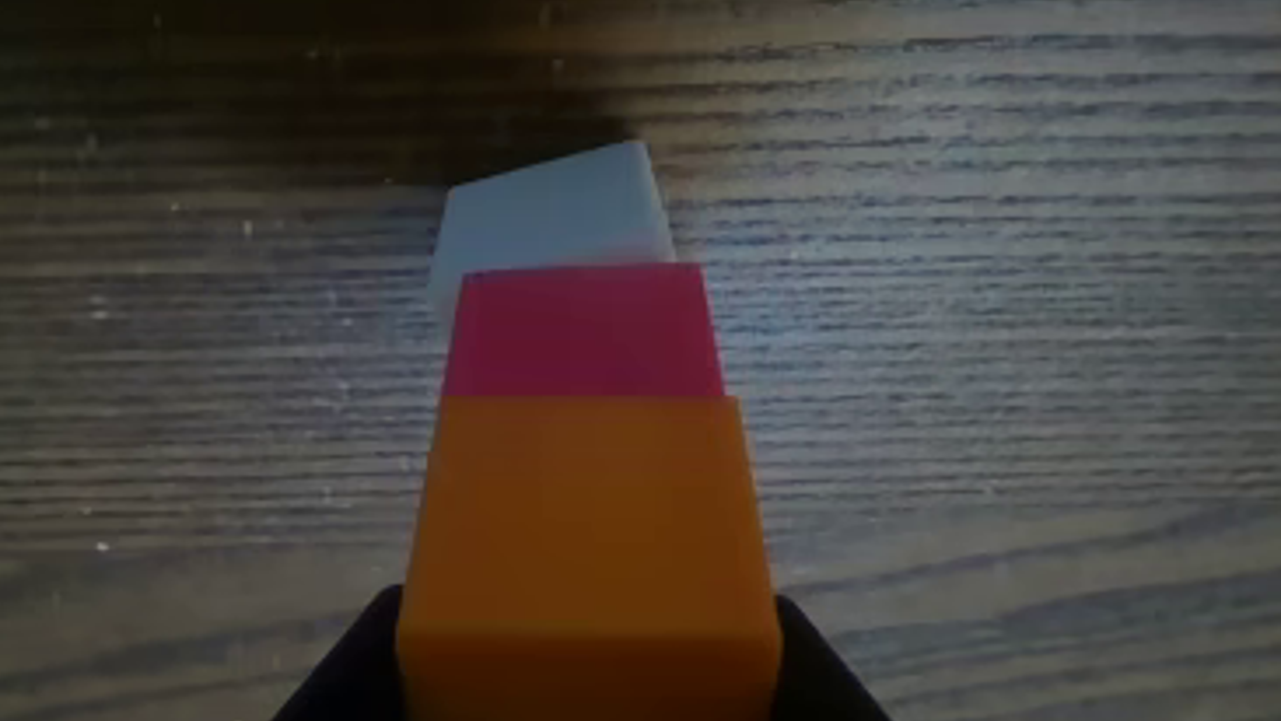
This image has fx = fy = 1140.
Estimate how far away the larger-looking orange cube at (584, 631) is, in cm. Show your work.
Actual span ≈ 2.6 cm
Endpoints: (400, 631), (778, 631)
Apparent span = 778 - 400 = 378 px
Depth = focal length * actual span / apparent span = 1140 * 2.6 / 378 = 7.8 cm
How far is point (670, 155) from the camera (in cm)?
14.3
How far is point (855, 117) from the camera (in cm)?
14.1
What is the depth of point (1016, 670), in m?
0.183
